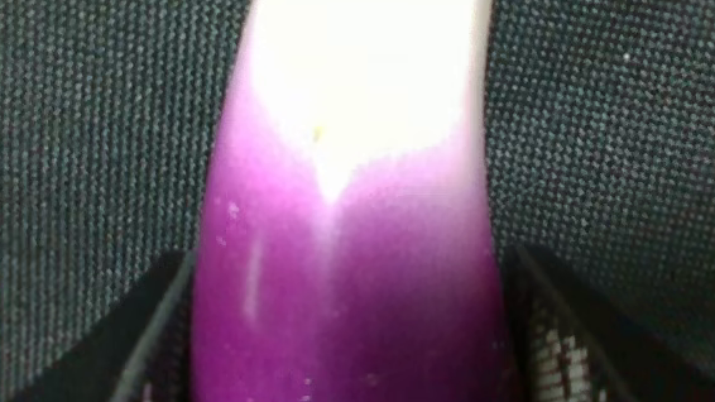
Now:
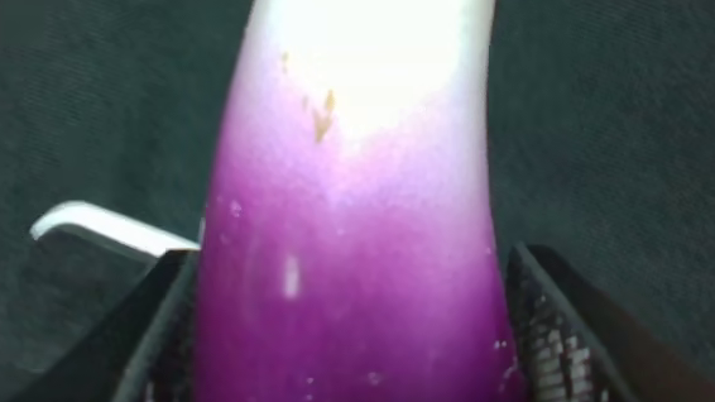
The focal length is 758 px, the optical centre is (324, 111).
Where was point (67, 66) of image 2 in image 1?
out of view
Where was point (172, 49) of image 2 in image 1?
out of view
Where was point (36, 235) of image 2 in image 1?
out of view
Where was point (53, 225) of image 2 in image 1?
out of view
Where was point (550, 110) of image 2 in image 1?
out of view
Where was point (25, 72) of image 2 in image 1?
out of view
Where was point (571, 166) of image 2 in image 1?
out of view
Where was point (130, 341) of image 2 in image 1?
on the gripper
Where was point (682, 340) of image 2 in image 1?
on the gripper
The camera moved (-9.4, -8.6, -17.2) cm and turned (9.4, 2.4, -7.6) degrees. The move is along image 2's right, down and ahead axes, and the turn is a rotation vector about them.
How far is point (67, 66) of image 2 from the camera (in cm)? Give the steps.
Match in image 1: out of view, so can't triangulate
Estimated depth ~ 29.6 cm
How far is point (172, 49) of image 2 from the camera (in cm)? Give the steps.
Match in image 1: out of view, so can't triangulate
Estimated depth ~ 29.7 cm
